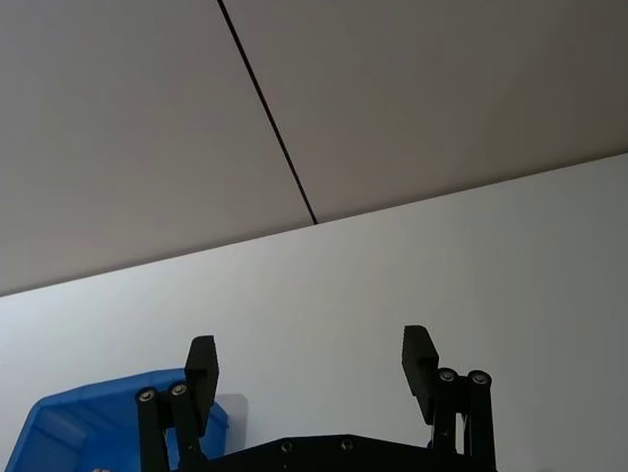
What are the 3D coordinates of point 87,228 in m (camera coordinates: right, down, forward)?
(-0.310, -0.011, 0.595)

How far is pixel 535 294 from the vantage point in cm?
41.5

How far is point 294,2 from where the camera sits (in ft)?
1.286

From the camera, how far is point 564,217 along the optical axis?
0.462 m

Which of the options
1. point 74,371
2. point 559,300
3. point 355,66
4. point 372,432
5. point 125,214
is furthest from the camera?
point 125,214

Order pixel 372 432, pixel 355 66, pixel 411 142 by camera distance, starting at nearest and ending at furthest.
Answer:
pixel 372 432, pixel 355 66, pixel 411 142

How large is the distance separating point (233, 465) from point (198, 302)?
0.447 meters

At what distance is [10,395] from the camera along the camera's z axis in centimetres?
53.3

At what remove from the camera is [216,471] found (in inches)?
4.41

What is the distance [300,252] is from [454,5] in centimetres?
30.6

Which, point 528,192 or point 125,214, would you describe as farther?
point 125,214

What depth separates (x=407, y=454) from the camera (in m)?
0.111

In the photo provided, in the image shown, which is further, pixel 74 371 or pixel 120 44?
pixel 74 371

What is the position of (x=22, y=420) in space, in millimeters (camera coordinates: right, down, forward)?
(-338, 214, 501)

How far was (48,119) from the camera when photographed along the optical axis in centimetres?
47.7

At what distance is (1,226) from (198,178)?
30.5 centimetres

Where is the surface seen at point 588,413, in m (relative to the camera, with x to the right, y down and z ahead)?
(0.203, 0.131, 0.337)

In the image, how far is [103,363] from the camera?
20.58 inches

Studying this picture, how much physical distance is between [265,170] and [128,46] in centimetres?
19.2

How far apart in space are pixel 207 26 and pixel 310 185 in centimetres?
20.9

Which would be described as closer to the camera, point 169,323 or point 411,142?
point 411,142

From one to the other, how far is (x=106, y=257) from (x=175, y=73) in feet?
1.051

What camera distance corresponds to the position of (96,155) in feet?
1.674
